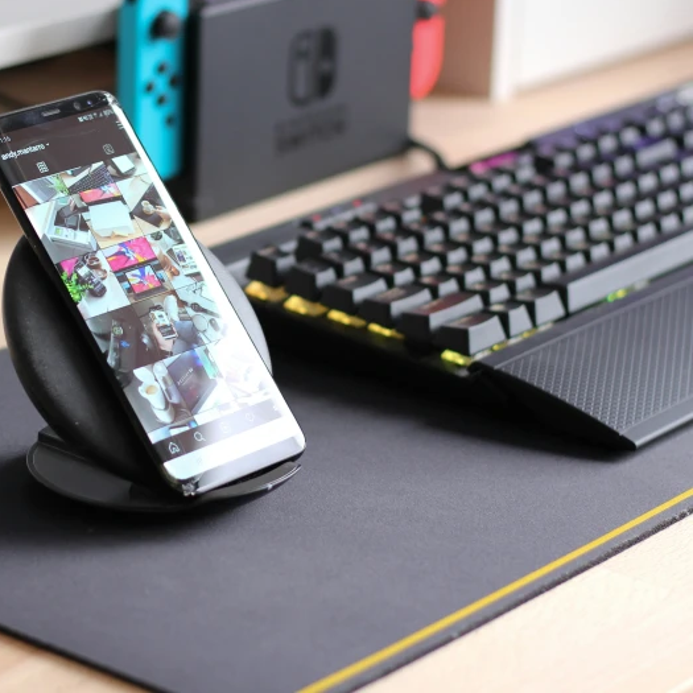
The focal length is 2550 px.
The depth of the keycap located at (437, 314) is 0.97 meters.
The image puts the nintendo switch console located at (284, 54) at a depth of 1.15 meters.
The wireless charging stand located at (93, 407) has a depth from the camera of 0.87 meters.
